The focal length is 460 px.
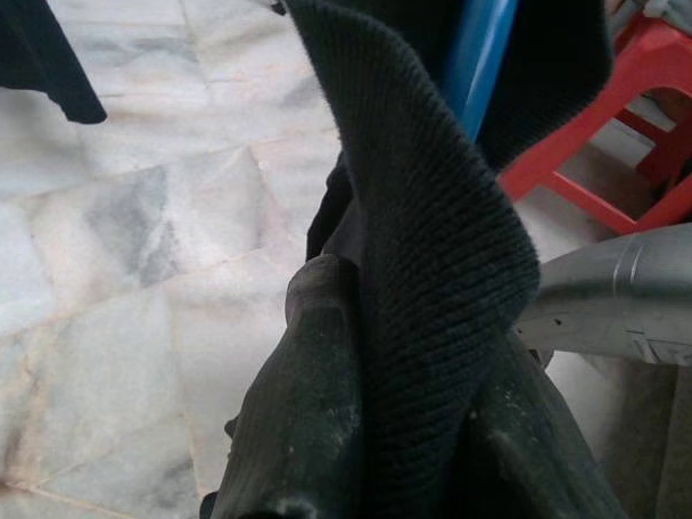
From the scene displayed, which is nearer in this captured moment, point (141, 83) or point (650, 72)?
point (650, 72)

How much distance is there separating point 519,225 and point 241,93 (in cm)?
105.8

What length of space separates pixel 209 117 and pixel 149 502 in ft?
2.38

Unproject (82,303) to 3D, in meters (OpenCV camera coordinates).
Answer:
(-0.439, 0.074, 0.761)

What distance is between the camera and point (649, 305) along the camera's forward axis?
311 millimetres

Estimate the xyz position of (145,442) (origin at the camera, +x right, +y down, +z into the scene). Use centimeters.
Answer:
(-30.6, 27.9, 69.3)

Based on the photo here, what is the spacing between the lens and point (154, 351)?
75.1 centimetres

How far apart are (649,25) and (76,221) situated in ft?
3.29

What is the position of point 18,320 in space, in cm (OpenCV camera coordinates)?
(-52.3, 9.8, 73.0)

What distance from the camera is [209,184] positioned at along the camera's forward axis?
906 mm

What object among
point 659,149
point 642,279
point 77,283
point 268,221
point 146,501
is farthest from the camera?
point 659,149

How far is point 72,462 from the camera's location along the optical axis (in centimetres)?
66.0

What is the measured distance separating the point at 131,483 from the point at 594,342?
65.7 centimetres

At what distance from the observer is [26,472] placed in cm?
64.4

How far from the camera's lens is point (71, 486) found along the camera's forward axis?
2.124 ft

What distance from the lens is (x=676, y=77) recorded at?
705 millimetres

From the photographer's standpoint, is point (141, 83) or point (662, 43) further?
point (141, 83)

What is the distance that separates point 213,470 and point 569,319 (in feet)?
1.85

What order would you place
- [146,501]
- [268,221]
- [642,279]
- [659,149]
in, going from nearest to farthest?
[642,279], [146,501], [268,221], [659,149]

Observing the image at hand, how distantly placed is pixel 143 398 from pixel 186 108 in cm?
59.7

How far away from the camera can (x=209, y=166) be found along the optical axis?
3.030ft

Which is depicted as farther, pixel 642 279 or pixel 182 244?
pixel 182 244

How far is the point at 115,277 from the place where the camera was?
2.595 feet
